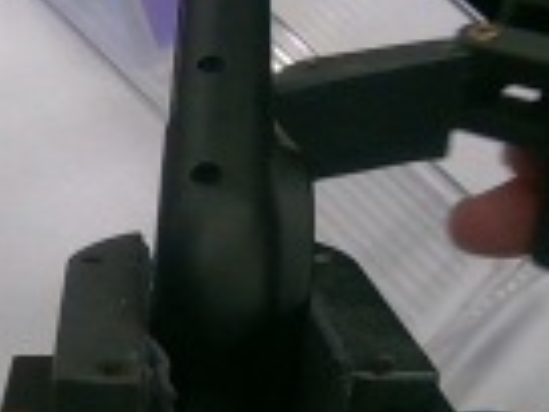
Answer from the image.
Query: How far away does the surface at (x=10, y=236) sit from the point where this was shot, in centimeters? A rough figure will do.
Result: 30cm
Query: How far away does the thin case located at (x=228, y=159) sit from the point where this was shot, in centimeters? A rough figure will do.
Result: 9cm
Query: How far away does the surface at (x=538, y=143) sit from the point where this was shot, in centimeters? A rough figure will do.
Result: 18cm
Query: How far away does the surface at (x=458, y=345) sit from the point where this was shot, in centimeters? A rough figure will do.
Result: 37cm
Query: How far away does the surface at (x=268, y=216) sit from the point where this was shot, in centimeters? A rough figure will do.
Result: 9cm
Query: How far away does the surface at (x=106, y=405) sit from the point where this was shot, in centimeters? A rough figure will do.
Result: 7cm
